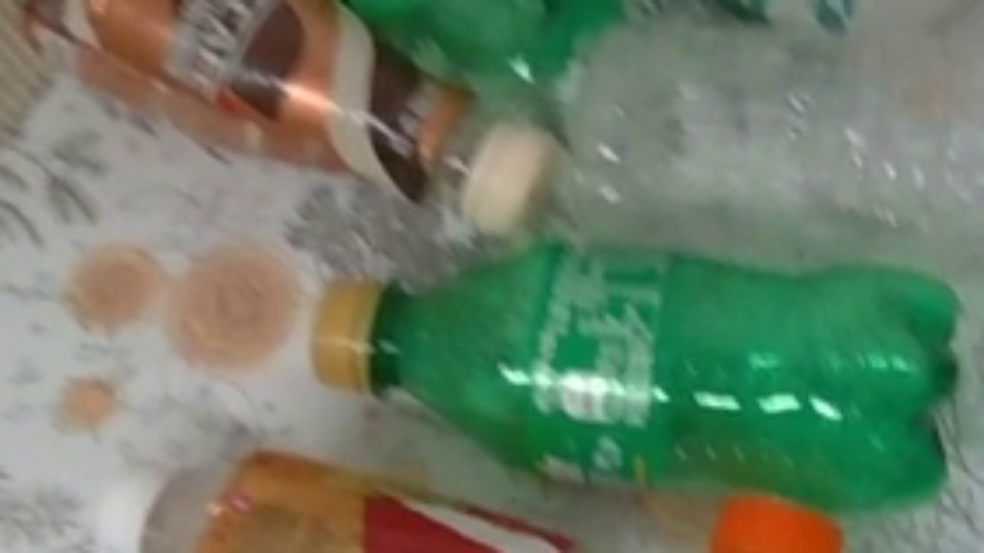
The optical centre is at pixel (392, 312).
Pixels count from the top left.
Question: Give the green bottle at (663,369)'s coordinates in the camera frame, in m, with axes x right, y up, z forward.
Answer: 0.064, -0.013, 0.324

